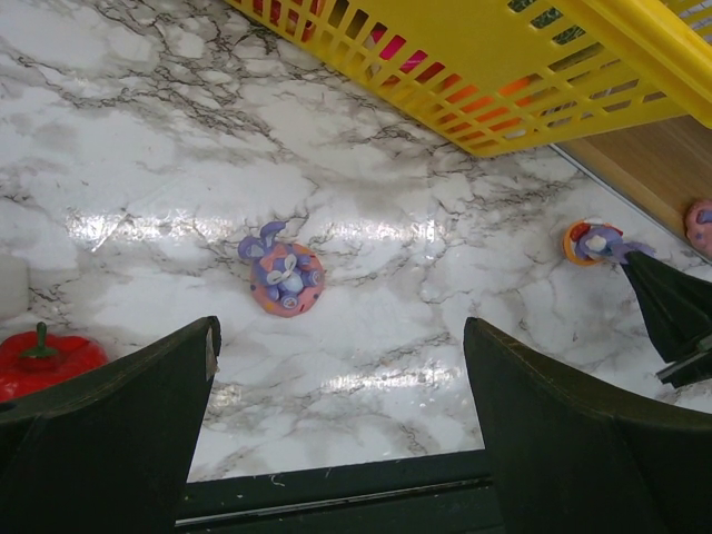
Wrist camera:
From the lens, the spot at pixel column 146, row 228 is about three hundred forty-five millimetres away.
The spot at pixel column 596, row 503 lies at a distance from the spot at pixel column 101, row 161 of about three hundred seventy-nine millimetres.
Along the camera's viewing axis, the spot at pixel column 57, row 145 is three hundred twenty-eight millimetres out.
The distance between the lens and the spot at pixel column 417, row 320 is four hundred fifteen millimetres.
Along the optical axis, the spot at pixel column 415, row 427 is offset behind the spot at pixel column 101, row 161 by seventy-seven millimetres.
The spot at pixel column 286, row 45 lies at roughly three hundred eighty millimetres from the camera.
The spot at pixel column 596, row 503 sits sixty-eight millimetres from the camera.
